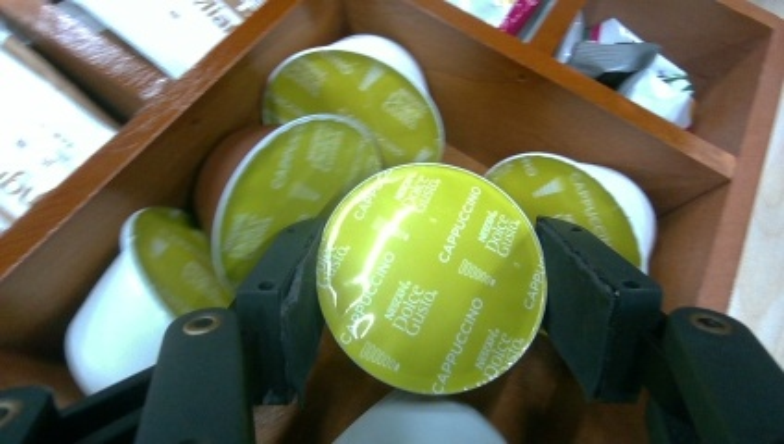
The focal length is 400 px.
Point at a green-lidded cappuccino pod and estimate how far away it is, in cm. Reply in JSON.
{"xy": [431, 278], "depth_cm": 8.2}
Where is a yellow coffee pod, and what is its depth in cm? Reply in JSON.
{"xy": [563, 189], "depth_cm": 10.1}
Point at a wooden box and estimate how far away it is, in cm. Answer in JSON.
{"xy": [520, 106], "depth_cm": 11.9}
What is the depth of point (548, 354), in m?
0.13
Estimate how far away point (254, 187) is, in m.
0.09
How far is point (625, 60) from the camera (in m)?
0.11
